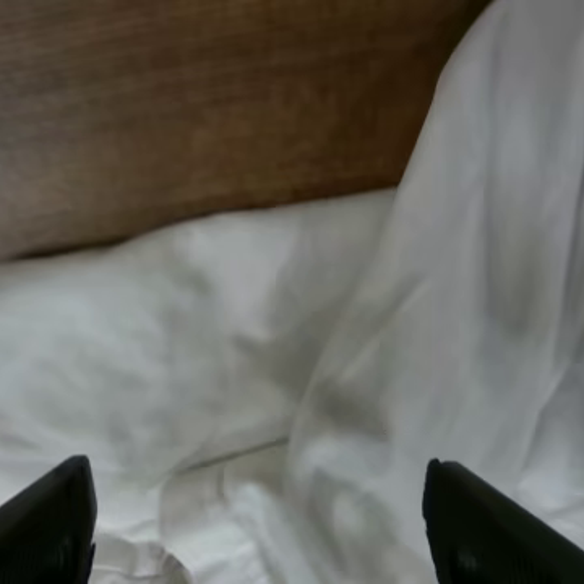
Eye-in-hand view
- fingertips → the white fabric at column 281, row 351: 6.5 cm
